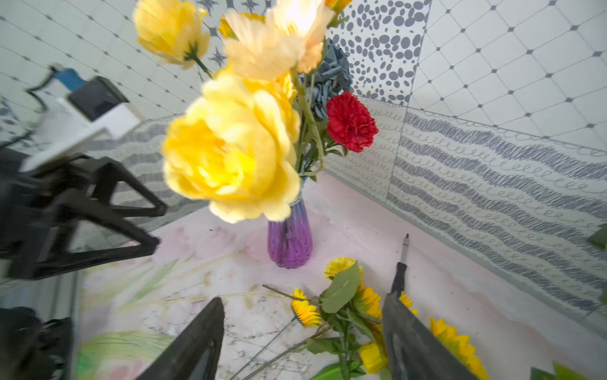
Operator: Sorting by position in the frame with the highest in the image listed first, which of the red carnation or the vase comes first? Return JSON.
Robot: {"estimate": "the red carnation"}
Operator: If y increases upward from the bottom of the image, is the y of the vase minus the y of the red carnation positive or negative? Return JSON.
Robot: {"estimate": "negative"}
